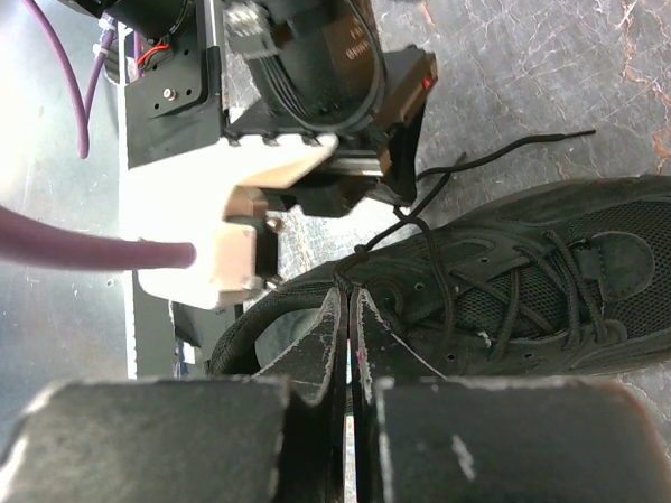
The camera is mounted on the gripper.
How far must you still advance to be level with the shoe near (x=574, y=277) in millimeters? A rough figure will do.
22mm

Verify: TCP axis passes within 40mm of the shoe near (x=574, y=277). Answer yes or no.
no

